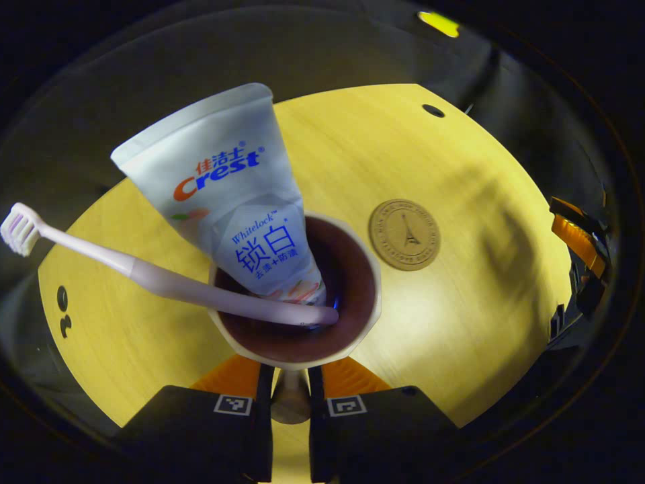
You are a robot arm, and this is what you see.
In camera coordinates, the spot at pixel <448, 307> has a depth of 20.8 centimetres.
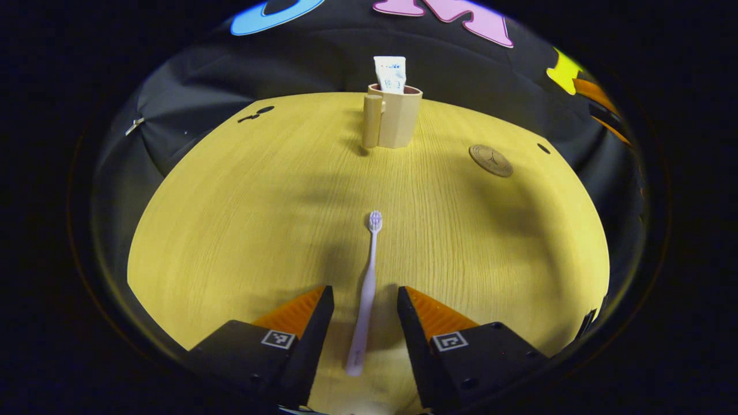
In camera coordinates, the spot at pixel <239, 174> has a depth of 21.9 centimetres.
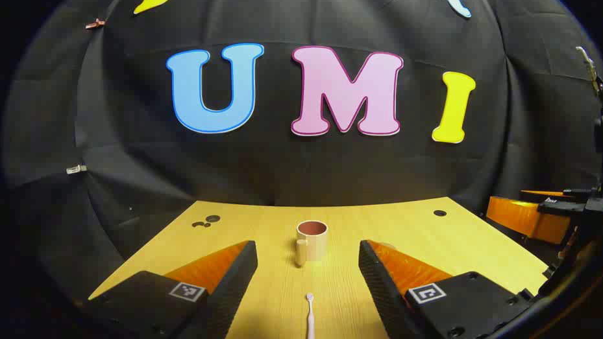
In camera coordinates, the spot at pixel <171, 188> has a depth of 67.9 centimetres.
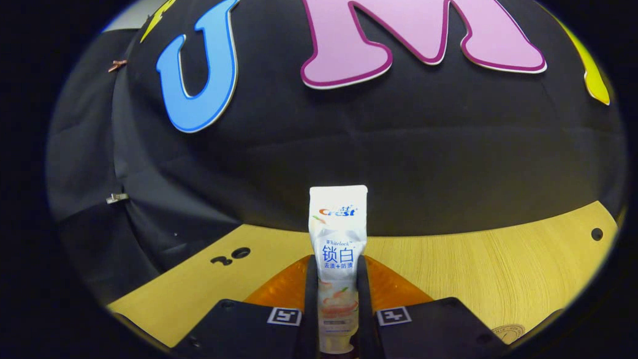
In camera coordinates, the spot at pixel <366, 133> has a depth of 26.4 centimetres.
